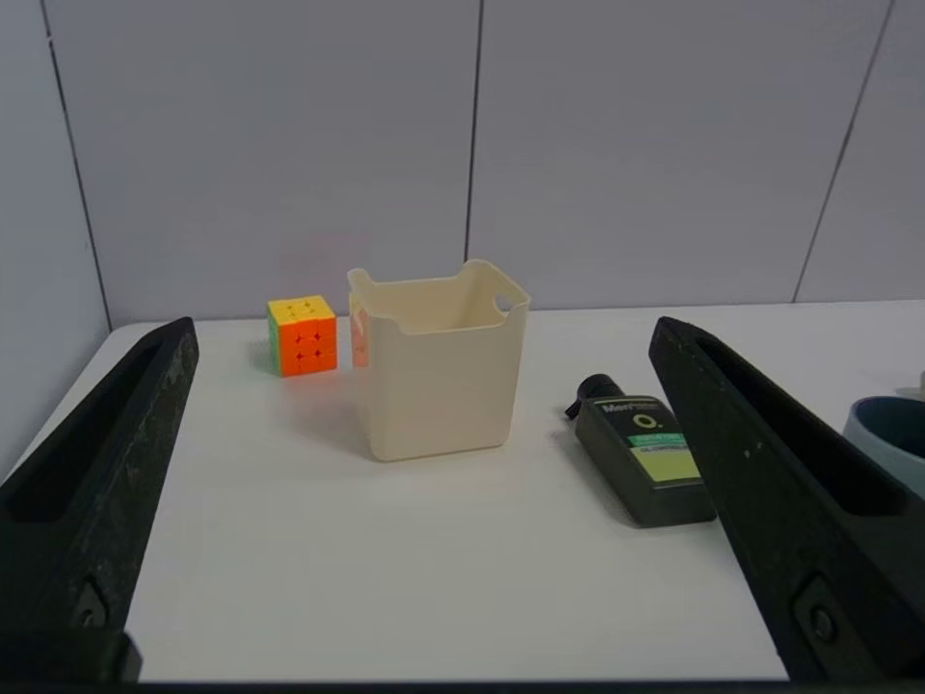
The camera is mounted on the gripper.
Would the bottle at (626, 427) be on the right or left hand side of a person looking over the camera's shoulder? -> right
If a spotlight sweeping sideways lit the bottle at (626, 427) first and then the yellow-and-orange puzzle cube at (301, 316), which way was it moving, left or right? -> left
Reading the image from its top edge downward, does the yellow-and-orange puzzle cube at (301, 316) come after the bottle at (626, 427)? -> no
